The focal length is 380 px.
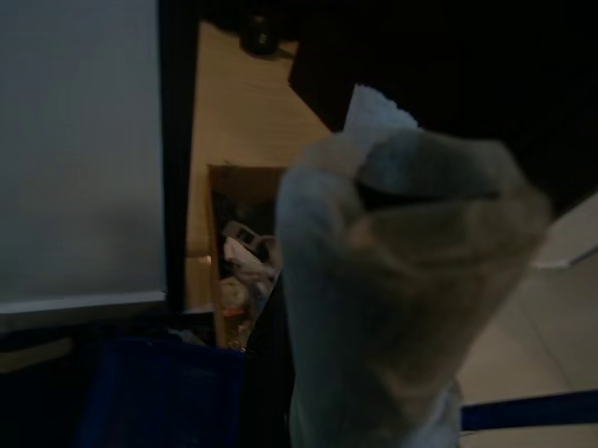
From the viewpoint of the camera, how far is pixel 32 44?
290 millimetres

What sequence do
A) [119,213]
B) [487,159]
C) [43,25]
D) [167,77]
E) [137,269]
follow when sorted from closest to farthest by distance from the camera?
1. [487,159]
2. [43,25]
3. [167,77]
4. [119,213]
5. [137,269]

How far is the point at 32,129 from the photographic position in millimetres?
357

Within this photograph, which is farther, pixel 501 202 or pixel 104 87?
pixel 104 87

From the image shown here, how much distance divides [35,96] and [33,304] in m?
0.475

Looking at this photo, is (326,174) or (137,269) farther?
(137,269)

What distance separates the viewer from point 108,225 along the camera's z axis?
517 millimetres

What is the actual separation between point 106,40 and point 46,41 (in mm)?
42

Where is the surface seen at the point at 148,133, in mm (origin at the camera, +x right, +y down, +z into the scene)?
(-155, -92, 391)

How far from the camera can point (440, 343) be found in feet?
0.266

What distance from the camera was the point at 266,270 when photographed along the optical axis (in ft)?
2.671

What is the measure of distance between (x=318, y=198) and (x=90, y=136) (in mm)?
378

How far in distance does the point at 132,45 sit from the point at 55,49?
0.188ft

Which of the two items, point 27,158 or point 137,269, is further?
point 137,269

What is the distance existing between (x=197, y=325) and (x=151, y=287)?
13.1 cm

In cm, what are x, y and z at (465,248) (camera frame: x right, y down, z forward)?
(3.7, 0.6, 8.4)

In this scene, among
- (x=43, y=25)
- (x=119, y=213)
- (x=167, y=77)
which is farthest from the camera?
(x=119, y=213)

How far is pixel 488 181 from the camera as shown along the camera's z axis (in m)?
0.079

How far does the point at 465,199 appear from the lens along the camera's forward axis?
0.281 ft

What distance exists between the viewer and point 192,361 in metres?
0.698

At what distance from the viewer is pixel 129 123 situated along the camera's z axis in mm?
375

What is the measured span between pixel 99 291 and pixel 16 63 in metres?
0.477

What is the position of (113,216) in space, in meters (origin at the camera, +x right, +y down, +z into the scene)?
(-0.244, -0.008, 0.501)
